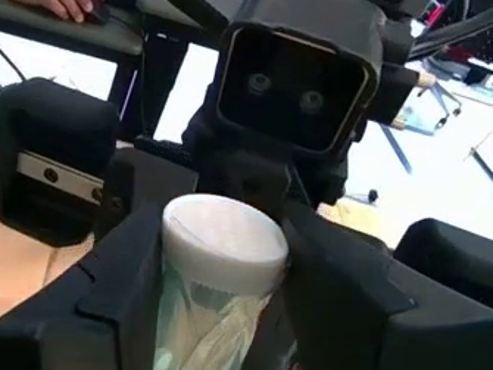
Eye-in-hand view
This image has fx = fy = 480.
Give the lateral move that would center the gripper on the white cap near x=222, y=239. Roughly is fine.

left by 2 mm

